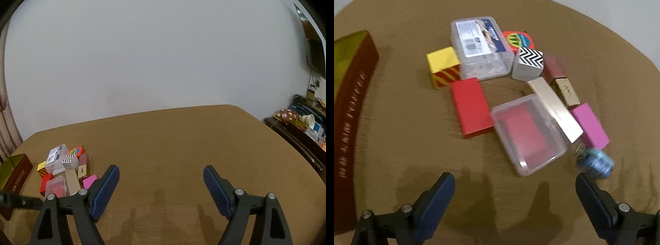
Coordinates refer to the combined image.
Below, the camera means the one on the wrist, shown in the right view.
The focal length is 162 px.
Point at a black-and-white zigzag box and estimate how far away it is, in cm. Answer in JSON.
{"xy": [528, 64], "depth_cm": 16.9}
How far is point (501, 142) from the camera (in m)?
0.150
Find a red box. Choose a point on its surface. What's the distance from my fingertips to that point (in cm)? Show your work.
Where the fingertips would meet: at (515, 170), depth ≈ 13.1 cm
Red box: at (471, 107), depth ≈ 14.9 cm
Ahead = object depth − fingertip depth = 14.9 − 13.1 = 1.8 cm
Right of the fingertips ≈ -4.2 cm
Down from the fingertips ≈ -5.5 cm
Total distance = √(ahead² + right² + down²) = √(1.8² + (-4.2)² + (-5.5)²) = 7.2 cm
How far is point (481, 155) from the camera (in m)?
0.142
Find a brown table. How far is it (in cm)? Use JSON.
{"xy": [386, 135], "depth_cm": 12.1}
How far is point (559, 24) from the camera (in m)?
0.270
